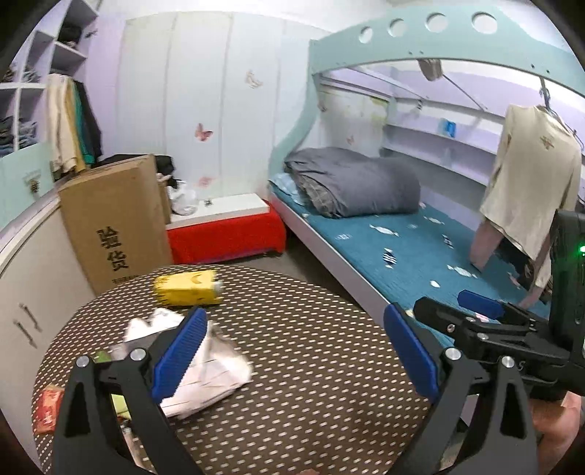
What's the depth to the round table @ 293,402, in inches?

7.9 inches

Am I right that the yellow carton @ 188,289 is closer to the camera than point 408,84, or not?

yes

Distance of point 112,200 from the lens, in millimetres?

670 millimetres

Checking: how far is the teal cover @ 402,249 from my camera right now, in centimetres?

104.3 centimetres

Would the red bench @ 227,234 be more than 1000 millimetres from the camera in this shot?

yes

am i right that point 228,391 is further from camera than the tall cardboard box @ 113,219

no

